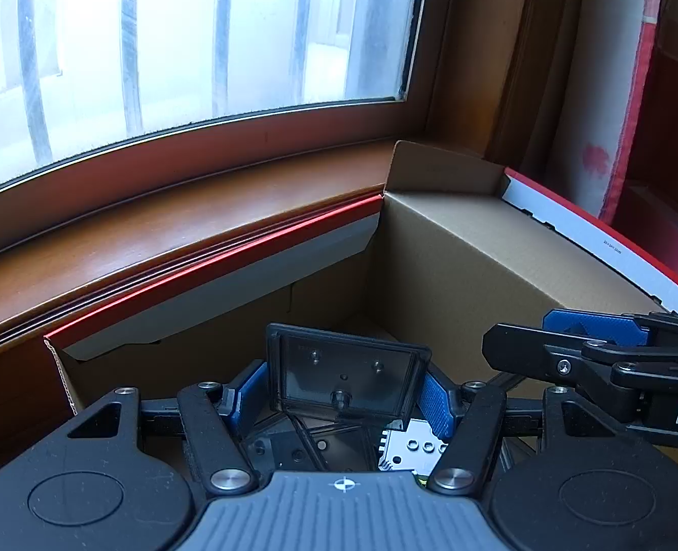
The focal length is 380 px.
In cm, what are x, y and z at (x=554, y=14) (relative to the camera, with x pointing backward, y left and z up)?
(-34.0, -27.2, 33.4)

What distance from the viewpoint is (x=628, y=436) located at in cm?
6.0

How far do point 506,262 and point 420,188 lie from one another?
0.11 meters

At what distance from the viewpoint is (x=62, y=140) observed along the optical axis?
30.4 cm

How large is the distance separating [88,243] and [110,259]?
0.03 meters

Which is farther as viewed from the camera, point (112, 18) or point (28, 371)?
point (112, 18)

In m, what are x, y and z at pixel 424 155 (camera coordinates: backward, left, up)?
(-0.302, -0.071, 0.100)

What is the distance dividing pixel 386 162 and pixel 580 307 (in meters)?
0.25

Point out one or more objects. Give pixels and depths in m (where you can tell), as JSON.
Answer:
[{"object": "brown wooden sill", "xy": [143, 244], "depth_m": 0.239}, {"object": "barred window", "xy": [173, 31]}]

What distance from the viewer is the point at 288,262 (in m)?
0.23

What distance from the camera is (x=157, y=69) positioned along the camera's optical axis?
328 millimetres

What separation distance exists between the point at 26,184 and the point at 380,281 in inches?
11.93

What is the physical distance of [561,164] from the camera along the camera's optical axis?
1.629 ft

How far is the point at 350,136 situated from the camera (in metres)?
0.41

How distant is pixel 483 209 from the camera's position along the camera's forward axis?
345 mm

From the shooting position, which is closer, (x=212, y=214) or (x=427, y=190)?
(x=212, y=214)

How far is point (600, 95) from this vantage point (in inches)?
14.73

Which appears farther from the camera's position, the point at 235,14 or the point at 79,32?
the point at 235,14
